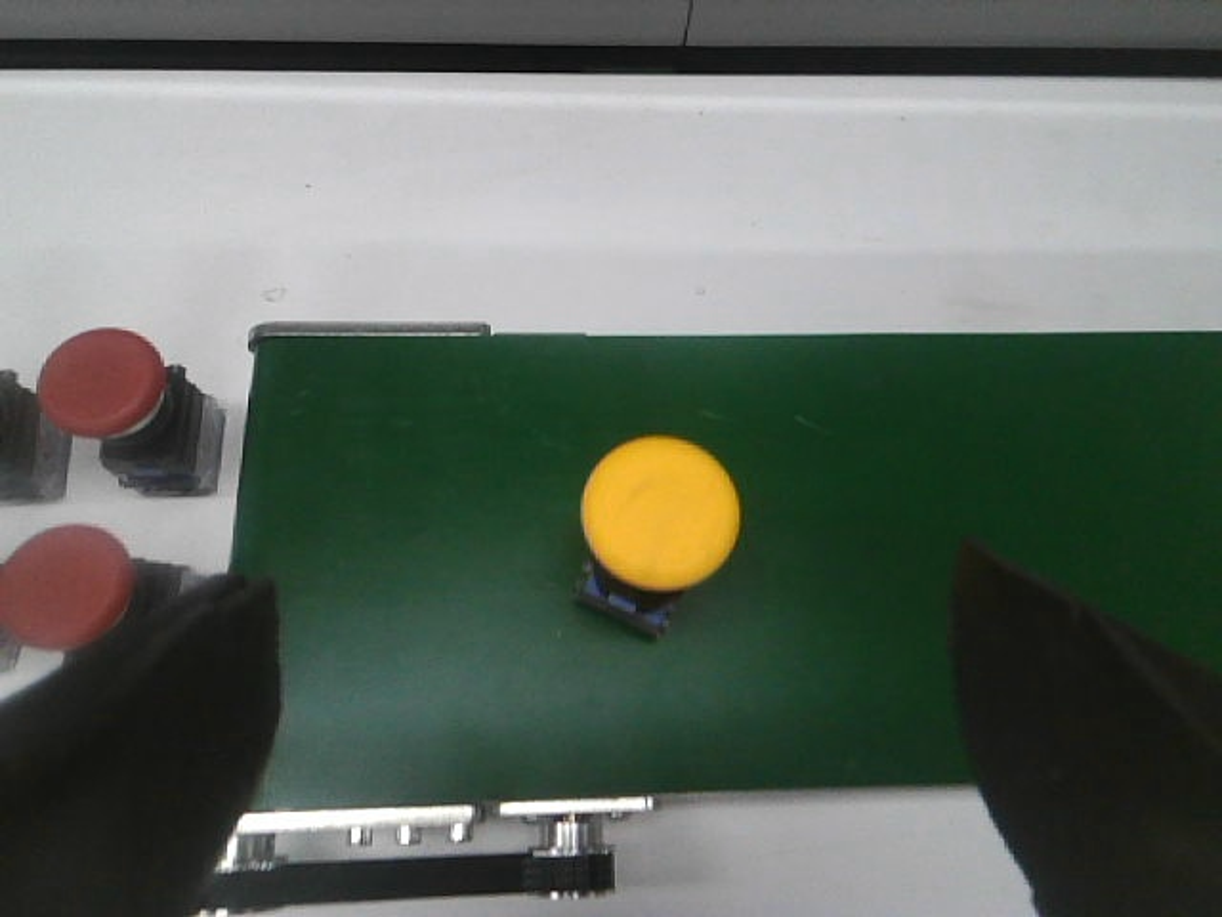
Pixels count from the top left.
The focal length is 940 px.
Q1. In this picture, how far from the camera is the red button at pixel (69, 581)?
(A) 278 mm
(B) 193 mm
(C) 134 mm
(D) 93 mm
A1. A

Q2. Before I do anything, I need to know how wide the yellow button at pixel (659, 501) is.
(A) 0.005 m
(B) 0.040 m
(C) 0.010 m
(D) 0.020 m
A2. B

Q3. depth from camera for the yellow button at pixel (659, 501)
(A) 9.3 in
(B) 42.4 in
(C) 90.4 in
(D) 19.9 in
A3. A

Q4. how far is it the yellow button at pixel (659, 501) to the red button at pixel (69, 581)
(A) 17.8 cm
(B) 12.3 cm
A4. A

